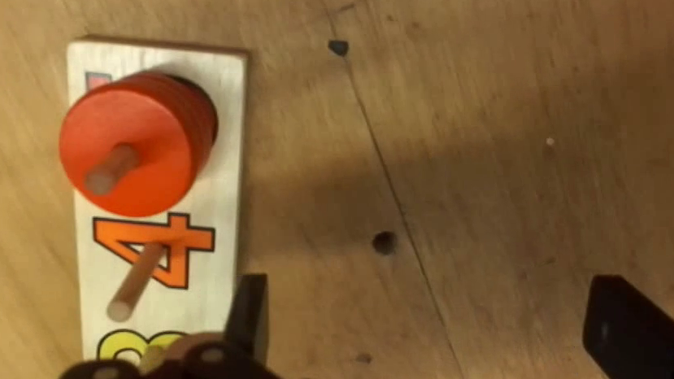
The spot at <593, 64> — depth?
The distance between the lens and the spot at <593, 64> is 19.3 cm.
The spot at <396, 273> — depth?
The distance between the lens and the spot at <396, 273> is 21.7 cm.
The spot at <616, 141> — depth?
The distance between the lens and the spot at <616, 141> is 20.1 cm.
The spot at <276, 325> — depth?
The distance between the lens and the spot at <276, 325> is 22.3 cm.
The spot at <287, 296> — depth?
The distance between the lens and the spot at <287, 296> is 21.9 cm.
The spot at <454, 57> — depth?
The distance between the lens and the spot at <454, 57> is 19.2 cm.
